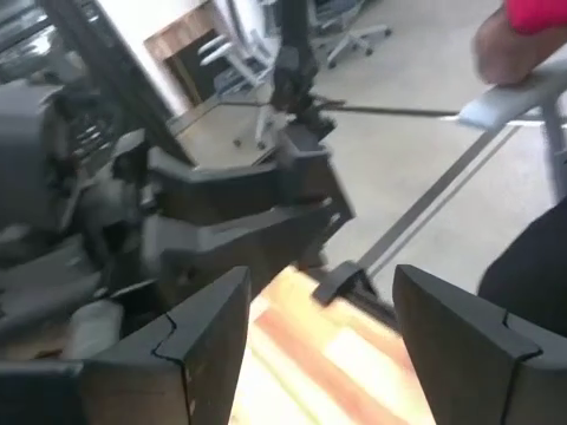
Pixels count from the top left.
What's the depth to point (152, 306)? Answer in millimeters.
I'd estimate 139 mm.
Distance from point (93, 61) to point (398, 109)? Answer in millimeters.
Close to 2333 mm.
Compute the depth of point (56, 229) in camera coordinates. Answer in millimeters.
About 144 mm.
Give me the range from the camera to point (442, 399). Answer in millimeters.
About 79 mm from the camera.
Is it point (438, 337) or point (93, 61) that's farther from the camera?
Point (93, 61) is the farther one.
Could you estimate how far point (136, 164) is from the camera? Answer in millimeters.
The camera is 207 mm from point (136, 164).
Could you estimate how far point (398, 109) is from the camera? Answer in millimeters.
Point (398, 109) sits about 2546 mm away.
